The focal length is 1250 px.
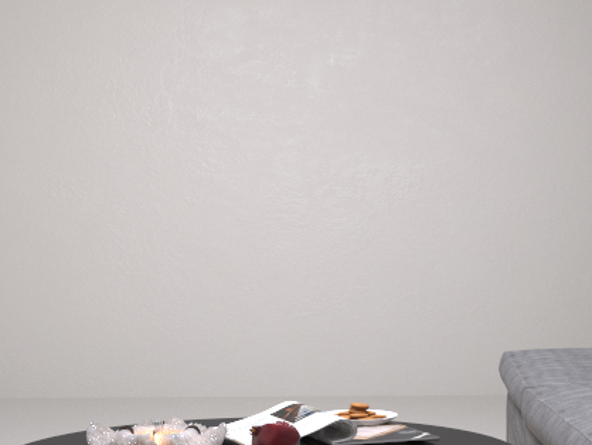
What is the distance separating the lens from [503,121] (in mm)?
7022

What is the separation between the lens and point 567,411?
287cm

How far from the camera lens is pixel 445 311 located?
7.01 meters

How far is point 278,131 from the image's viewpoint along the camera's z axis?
7.07 metres

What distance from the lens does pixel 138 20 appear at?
711 cm

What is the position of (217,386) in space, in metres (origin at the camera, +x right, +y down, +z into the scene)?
(-0.44, 0.91, 7.04)

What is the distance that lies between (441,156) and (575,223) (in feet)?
2.76

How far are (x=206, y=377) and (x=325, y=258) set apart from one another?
0.94 m

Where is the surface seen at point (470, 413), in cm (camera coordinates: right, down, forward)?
(87, 95, 624)

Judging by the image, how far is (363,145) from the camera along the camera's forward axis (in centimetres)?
705

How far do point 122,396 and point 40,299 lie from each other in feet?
2.33

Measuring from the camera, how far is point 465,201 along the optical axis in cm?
702

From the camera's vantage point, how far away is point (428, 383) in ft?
23.0

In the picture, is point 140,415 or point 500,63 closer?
point 140,415

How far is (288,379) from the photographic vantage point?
277 inches

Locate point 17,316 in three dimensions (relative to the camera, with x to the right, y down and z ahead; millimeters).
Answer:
(-1558, 527, 7093)

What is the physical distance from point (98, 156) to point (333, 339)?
1674 millimetres

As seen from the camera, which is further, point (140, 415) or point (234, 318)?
point (234, 318)

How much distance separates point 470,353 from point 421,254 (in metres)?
0.62

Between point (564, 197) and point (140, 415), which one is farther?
point (564, 197)

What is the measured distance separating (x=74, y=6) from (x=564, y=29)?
9.09 ft
